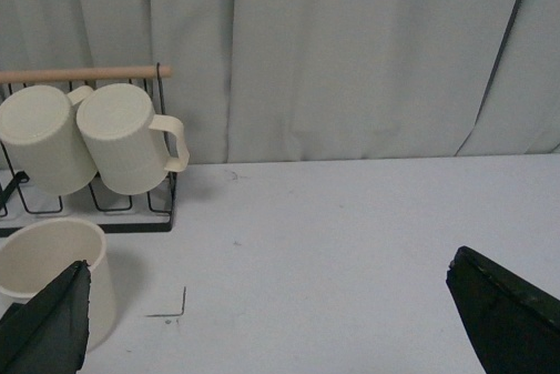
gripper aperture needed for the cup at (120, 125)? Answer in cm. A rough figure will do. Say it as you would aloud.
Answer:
Nine centimetres
